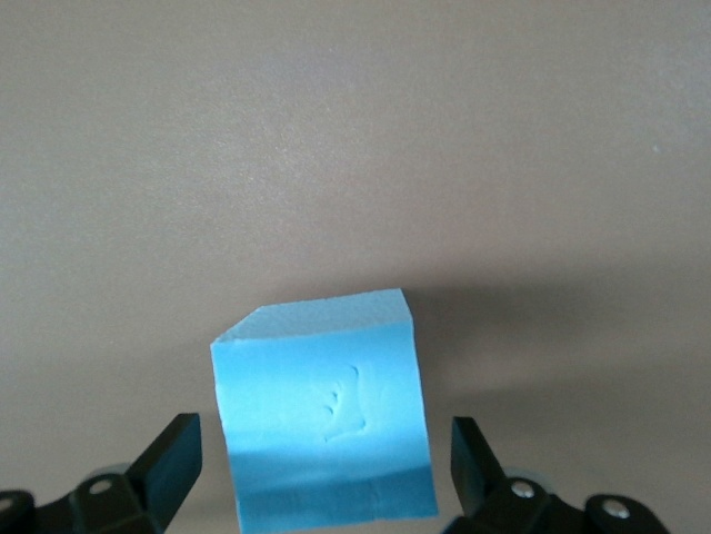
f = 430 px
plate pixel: can't see any plate
light blue block (x, y): [323, 428]
